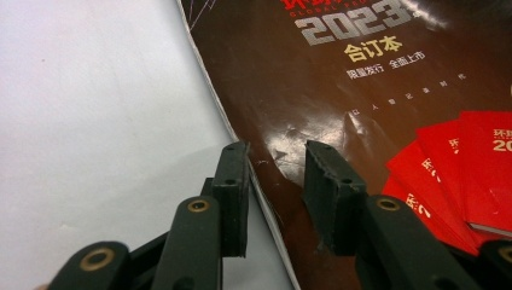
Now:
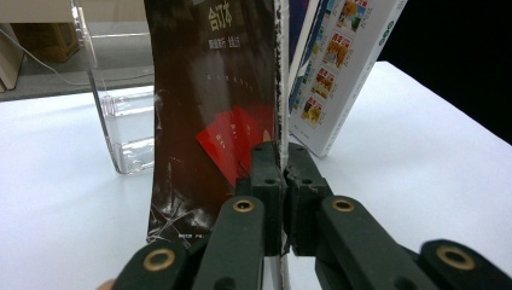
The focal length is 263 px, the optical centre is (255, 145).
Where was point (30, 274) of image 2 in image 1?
out of view
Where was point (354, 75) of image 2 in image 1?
out of view
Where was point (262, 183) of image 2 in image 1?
on the gripper
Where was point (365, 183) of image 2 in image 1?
out of view
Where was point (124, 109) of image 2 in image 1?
out of view
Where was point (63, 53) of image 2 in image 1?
out of view
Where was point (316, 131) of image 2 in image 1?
out of view
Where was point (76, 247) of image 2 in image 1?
out of view
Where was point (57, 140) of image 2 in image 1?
out of view
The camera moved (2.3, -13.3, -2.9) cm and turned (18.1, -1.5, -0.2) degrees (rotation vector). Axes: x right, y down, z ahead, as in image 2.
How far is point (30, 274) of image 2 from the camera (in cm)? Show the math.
Same point in image 1: out of view, so can't triangulate
Depth ≈ 19.3 cm
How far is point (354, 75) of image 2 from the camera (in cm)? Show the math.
Same point in image 1: out of view, so can't triangulate
Depth ≈ 25.1 cm
